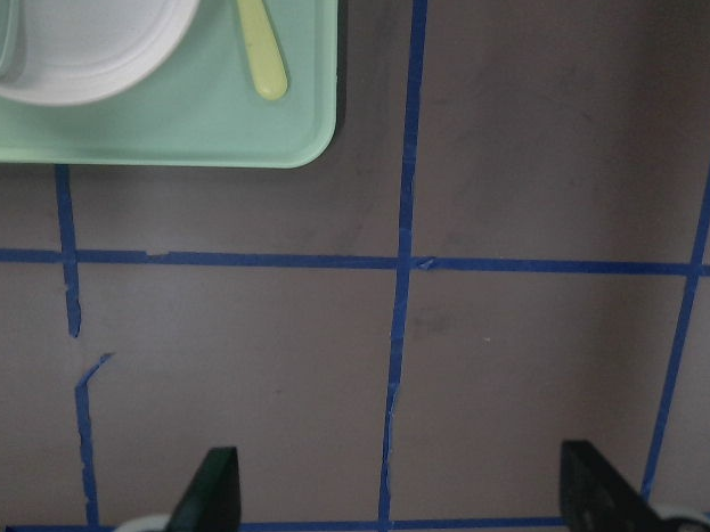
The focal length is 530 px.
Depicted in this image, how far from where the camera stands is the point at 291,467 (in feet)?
1.45

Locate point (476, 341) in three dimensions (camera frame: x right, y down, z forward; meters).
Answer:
(0.098, 0.061, 0.426)

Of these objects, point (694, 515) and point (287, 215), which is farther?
point (694, 515)

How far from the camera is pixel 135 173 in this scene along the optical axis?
371 millimetres

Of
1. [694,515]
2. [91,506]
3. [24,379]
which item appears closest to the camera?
[24,379]

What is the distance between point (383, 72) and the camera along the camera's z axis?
1.203ft

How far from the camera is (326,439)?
1.437 ft

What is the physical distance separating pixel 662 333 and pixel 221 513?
424mm

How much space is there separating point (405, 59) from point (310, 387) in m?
0.26

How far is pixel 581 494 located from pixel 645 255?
0.34 meters

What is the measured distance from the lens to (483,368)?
1.422ft

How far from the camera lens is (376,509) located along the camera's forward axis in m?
0.46

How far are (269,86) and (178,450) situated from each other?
0.29 meters

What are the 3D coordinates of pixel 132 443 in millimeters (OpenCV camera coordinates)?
(-178, 143, 424)

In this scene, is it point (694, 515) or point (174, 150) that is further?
point (694, 515)

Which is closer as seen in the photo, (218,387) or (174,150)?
(174,150)

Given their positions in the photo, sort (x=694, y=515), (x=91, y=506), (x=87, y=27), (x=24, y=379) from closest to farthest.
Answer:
(x=87, y=27) < (x=24, y=379) < (x=91, y=506) < (x=694, y=515)

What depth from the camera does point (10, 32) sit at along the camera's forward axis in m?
0.34

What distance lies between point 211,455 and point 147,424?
31.7cm

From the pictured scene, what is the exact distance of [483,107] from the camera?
1.242ft

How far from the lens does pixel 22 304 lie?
38.7 cm

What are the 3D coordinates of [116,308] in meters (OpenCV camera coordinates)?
(-0.177, 0.031, 0.394)

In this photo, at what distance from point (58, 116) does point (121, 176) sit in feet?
0.18
